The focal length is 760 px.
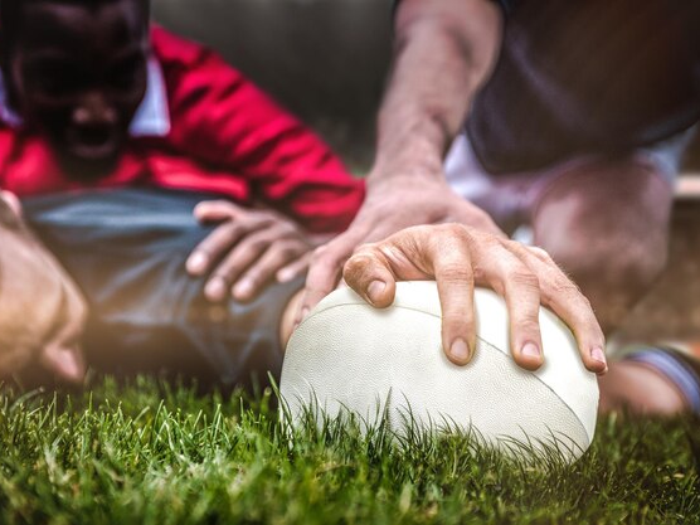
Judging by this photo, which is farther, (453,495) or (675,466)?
(675,466)

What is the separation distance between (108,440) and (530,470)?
807 mm

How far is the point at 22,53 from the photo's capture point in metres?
2.36

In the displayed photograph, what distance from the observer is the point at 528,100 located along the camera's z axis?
228cm

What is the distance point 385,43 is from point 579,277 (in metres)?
0.93

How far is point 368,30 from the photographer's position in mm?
2347

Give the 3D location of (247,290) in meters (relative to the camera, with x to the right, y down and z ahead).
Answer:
(-0.30, 0.08, 2.27)

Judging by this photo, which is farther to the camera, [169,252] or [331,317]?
[169,252]

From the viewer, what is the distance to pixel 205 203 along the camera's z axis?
2.41 meters

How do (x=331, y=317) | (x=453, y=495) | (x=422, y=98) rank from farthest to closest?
(x=422, y=98)
(x=331, y=317)
(x=453, y=495)

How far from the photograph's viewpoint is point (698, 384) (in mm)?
2712

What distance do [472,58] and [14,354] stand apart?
1601 mm

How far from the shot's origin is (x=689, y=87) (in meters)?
2.41

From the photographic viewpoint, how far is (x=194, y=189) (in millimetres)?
2451

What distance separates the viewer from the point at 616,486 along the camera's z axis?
1.52 metres

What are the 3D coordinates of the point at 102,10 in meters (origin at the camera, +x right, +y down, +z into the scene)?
(-0.76, -0.77, 2.35)

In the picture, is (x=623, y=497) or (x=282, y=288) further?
(x=282, y=288)

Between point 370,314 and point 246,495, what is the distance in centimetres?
48

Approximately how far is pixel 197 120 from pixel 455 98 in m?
0.85

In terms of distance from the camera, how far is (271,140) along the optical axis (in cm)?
246

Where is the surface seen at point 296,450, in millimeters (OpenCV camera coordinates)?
(-99, 349, 1418)

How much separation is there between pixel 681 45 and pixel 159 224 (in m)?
1.72

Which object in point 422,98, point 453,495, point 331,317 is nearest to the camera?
point 453,495
